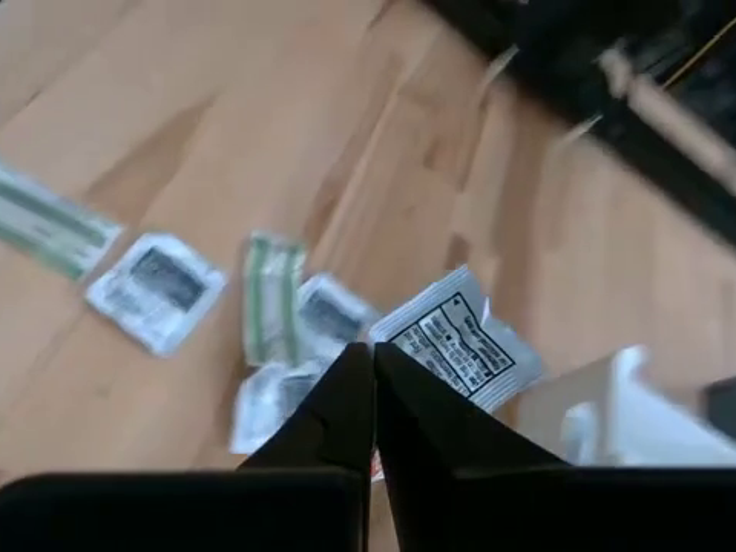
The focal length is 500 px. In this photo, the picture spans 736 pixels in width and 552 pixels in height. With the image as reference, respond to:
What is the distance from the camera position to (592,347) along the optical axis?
0.409m

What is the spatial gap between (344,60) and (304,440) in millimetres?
377

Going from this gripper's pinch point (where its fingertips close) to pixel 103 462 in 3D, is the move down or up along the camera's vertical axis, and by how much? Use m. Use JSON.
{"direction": "down", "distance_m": 0.064}

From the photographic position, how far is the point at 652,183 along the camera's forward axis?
1.834ft

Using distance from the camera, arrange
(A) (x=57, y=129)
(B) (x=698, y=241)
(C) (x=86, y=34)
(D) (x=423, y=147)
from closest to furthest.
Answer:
1. (A) (x=57, y=129)
2. (C) (x=86, y=34)
3. (D) (x=423, y=147)
4. (B) (x=698, y=241)

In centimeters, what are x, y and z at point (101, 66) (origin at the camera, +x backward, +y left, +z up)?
(-28.0, 15.7, 12.4)

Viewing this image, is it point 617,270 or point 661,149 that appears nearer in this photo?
point 617,270

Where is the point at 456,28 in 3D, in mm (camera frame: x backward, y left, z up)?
(-481, -83, 237)

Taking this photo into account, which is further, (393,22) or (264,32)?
(393,22)

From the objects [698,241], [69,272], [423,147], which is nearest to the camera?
[69,272]

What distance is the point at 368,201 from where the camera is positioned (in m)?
0.346

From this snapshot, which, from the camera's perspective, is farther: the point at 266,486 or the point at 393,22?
the point at 393,22

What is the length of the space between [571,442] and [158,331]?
22.9 cm

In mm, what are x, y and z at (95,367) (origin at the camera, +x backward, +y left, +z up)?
(-222, 128, -43)

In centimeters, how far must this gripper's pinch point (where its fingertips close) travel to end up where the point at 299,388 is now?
16.7

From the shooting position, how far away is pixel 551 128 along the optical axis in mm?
503

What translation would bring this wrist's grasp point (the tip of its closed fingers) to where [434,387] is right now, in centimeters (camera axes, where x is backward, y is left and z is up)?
(2.7, -0.9, 0.0)

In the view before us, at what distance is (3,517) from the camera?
3.3 centimetres

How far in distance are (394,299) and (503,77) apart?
291mm

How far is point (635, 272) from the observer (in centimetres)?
48.0

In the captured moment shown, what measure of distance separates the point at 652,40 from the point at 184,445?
19.70 inches

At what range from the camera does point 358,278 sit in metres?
0.317

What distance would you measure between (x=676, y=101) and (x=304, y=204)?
0.596 meters

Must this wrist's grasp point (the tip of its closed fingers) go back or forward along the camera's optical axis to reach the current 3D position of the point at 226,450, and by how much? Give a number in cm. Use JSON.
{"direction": "forward", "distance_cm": 12.9}

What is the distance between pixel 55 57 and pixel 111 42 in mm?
35

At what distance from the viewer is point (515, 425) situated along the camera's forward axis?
1.086ft

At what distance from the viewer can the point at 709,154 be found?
653mm
